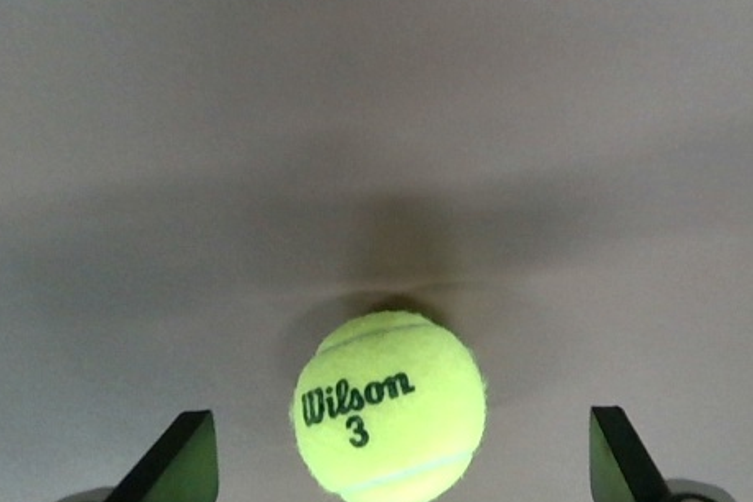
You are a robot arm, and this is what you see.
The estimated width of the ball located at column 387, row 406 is 6.5 cm.
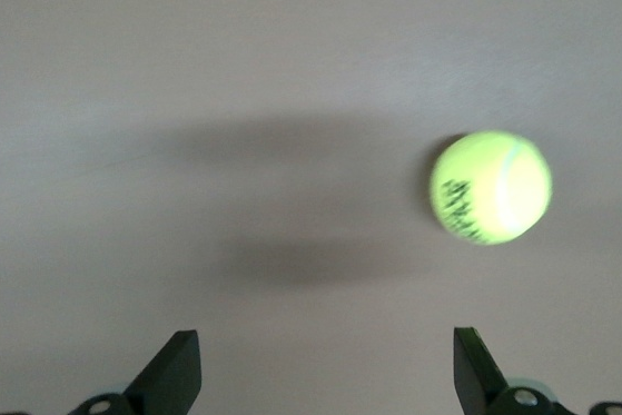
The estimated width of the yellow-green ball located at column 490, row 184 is 7.5 cm.
